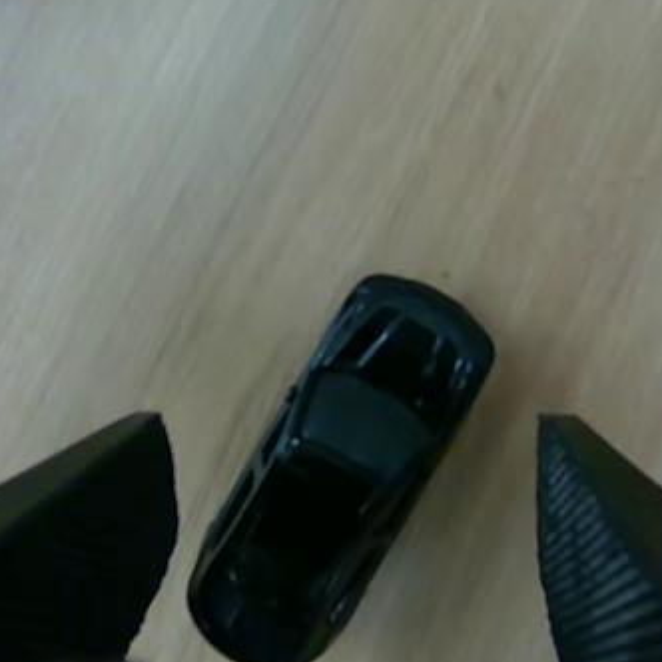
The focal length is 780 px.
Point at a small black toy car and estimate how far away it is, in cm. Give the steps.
Location: (310, 519)
Endpoints: (232, 656), (438, 294)
Size in the image = √((438 - 232)² + (656 - 294)²) = 417 px
True size ≈ 6.8 cm
Distance = focal length · true size / size in the image = 780 · 6.8 / 417 = 12.7 cm
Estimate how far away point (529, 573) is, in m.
0.140
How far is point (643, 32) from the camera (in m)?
0.140
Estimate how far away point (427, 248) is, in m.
0.143
